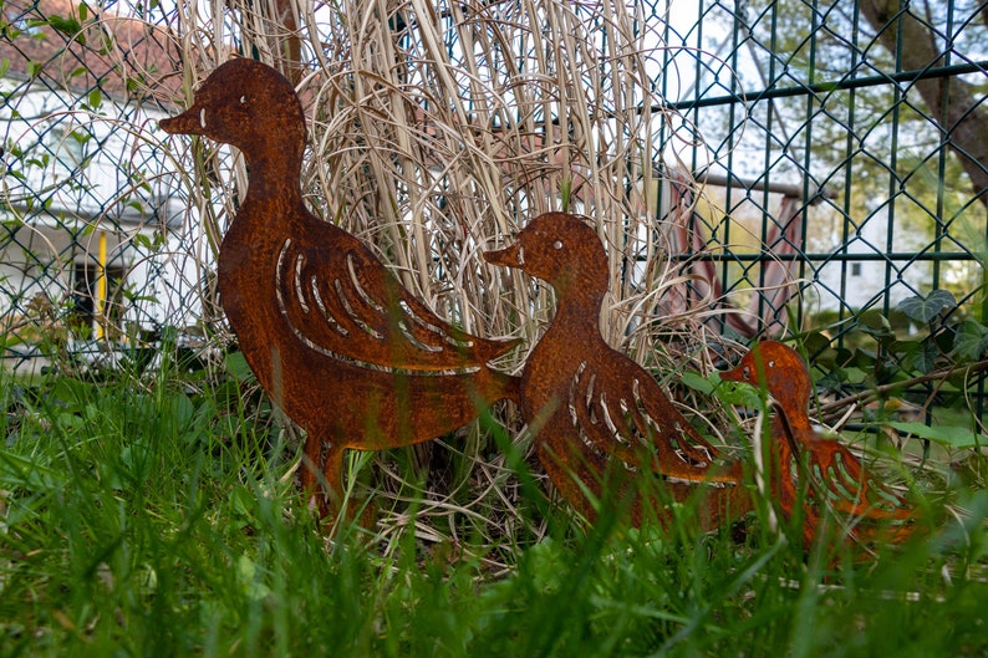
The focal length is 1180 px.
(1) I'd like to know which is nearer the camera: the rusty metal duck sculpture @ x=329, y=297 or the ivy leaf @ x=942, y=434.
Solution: The rusty metal duck sculpture.
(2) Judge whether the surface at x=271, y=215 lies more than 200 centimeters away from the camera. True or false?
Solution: False.
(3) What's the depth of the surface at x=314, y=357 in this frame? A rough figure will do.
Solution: 101 centimeters.
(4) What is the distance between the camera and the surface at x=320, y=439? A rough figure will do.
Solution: 102 centimeters.
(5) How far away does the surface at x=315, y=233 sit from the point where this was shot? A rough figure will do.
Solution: 101 centimeters.
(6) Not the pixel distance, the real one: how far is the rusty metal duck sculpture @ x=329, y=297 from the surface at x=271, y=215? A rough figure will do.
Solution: 9 centimeters.
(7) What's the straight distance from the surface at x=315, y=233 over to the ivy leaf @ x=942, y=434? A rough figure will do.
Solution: 65 centimeters.
